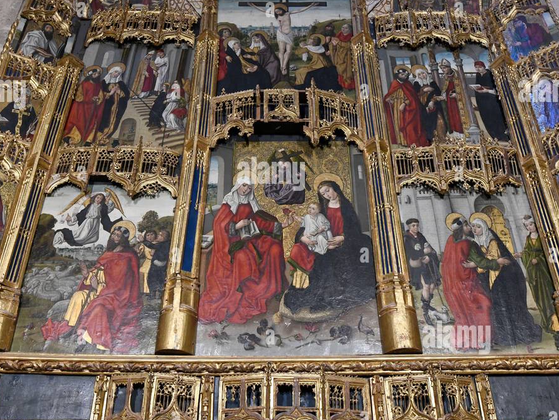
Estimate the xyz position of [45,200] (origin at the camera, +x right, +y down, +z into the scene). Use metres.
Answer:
(-2.51, -0.10, 6.96)

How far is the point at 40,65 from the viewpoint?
7960mm

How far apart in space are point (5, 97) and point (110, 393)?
3.88 metres

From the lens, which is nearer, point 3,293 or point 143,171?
point 3,293

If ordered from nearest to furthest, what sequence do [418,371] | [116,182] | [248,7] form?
1. [418,371]
2. [116,182]
3. [248,7]

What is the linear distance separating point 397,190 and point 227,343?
2.48 metres

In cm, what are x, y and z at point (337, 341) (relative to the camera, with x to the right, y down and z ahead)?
(53, 120, 600)

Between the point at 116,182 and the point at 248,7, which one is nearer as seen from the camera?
the point at 116,182

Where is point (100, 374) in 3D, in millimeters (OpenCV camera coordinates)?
(-1555, 1428, 5675)

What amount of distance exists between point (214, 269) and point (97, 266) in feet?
3.81

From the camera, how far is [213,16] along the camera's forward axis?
8.82m

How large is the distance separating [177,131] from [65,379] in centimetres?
315

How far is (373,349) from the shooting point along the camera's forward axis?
19.6ft

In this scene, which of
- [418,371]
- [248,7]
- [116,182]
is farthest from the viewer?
[248,7]

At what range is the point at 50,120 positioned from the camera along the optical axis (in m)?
7.48

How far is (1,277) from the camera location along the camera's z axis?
6.10 meters

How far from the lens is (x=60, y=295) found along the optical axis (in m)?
6.27

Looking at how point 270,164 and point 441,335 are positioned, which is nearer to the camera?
point 441,335

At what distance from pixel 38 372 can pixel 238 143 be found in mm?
3312

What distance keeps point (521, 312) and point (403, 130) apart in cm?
254

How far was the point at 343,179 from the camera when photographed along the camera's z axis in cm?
722

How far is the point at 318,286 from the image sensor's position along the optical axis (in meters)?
6.36

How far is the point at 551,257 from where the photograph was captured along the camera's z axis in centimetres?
645
